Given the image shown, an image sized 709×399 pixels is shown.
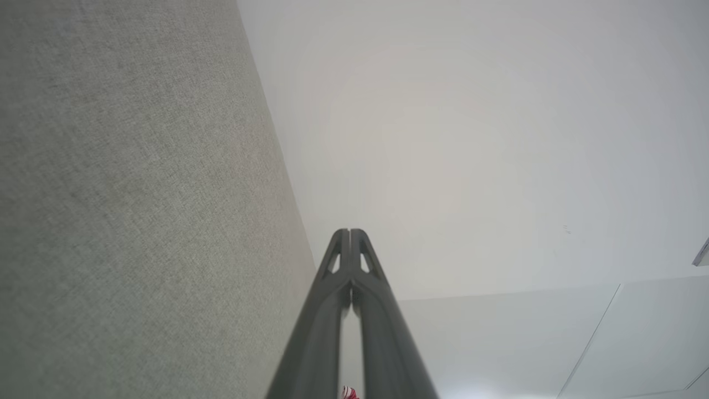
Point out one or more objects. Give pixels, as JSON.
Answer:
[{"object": "garment", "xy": [349, 393]}]

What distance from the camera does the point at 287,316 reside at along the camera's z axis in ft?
0.934
